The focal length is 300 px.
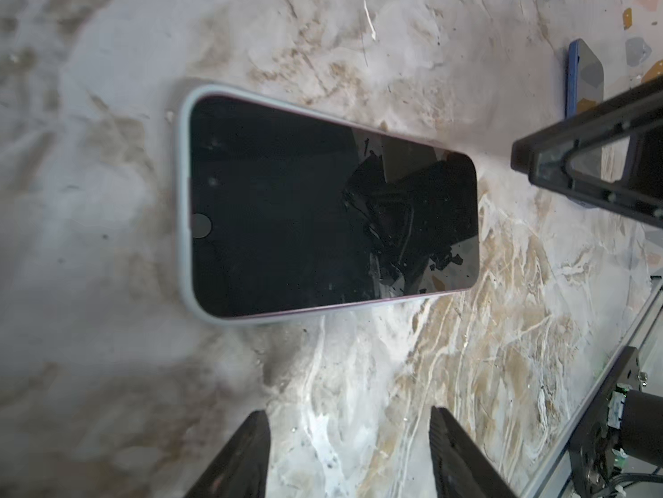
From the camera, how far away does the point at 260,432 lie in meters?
0.084

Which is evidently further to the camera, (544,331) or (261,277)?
(544,331)

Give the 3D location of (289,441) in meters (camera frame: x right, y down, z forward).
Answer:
(-0.017, 0.073, 0.123)

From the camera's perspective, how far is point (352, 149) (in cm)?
14.0

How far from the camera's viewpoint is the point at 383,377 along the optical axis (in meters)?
0.149

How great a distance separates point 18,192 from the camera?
87mm

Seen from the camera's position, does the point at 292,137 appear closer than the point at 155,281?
No

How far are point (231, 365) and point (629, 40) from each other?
67.8cm

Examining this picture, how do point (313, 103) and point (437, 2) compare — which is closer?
point (313, 103)

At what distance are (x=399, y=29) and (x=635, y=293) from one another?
472 mm

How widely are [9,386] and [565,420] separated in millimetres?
363

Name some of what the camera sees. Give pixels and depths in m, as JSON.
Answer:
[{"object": "pale case", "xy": [182, 198], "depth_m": 0.106}]

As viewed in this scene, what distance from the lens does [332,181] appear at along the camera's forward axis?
133 millimetres

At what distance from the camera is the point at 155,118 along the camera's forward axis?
4.11 inches

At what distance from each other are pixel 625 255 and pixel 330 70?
1.488 ft

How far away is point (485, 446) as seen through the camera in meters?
0.192

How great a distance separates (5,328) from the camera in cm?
8.4

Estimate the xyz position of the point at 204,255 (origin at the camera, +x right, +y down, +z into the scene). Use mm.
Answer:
(-43, 2, 106)
